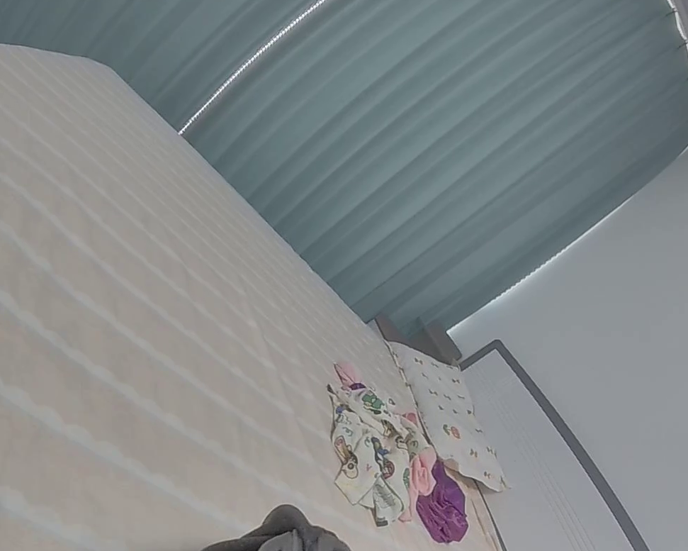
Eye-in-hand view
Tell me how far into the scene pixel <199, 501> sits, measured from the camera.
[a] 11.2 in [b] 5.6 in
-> a
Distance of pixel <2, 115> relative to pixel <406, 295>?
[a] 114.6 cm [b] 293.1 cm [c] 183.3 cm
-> c
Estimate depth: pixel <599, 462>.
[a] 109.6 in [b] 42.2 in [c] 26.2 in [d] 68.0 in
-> b
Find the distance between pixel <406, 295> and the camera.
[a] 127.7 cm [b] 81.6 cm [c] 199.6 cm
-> c
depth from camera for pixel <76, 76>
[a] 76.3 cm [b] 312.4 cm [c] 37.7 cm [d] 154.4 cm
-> a
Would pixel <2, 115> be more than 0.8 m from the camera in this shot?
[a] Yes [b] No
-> b
